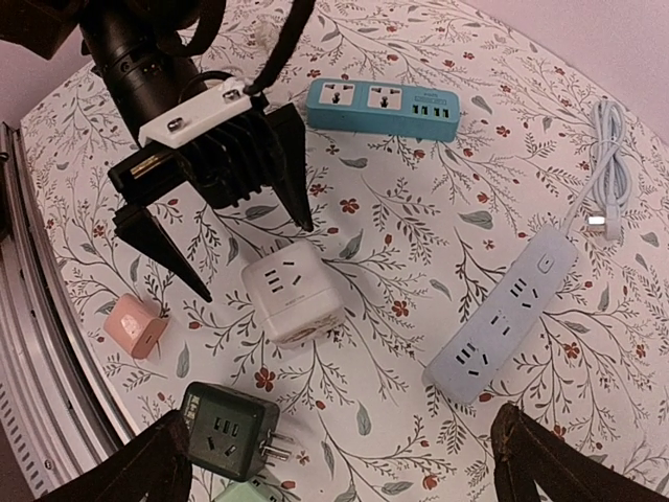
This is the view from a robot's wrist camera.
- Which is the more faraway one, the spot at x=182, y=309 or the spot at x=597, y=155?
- The spot at x=597, y=155.
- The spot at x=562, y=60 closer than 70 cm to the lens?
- Yes.
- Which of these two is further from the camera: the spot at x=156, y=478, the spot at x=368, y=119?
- The spot at x=368, y=119.
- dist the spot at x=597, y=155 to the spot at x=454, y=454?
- Approximately 36.9 cm.
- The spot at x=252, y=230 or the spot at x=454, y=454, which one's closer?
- The spot at x=454, y=454.
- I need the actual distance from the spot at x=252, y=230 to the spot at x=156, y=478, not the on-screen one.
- Approximately 26.2 cm.
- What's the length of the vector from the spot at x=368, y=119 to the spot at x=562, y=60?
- Approximately 36.1 cm.
